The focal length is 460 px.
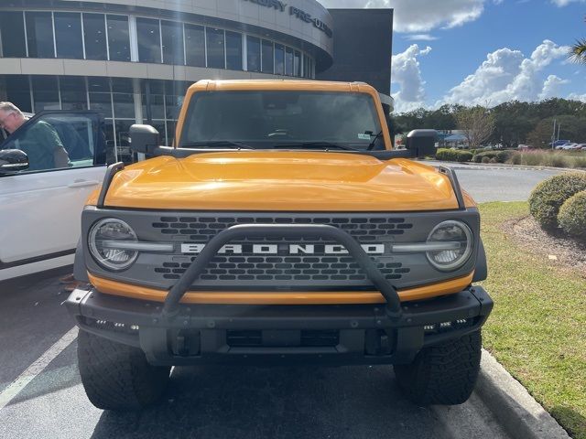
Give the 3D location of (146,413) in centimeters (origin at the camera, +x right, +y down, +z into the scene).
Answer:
(-88, 117, 274)

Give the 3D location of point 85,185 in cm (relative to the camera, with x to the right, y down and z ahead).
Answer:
(-207, -34, 454)

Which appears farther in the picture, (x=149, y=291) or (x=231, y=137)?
(x=231, y=137)

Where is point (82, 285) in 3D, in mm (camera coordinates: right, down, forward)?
(-1087, 343, 2354)

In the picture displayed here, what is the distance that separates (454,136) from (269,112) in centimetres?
7855

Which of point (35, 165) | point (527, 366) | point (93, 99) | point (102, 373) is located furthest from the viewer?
point (93, 99)

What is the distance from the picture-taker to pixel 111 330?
2.18 m

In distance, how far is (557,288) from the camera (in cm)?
467

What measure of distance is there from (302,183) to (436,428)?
168cm

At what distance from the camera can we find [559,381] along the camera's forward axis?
292 cm

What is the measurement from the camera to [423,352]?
8.17ft

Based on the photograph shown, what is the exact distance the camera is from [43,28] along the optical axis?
790 inches

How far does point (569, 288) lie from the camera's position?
467cm

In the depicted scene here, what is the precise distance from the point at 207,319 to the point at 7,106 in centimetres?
393

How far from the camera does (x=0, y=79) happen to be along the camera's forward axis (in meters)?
19.8

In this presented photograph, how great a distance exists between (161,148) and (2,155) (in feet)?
4.13

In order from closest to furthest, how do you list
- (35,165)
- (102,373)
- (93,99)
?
(102,373) → (35,165) → (93,99)

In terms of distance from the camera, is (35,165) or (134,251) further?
(35,165)

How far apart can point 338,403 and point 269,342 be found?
3.60 feet

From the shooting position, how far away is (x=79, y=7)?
65.3 ft

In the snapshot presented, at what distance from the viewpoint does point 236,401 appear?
2.89 m

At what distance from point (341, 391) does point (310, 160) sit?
5.06 ft

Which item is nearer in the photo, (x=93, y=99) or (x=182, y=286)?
(x=182, y=286)
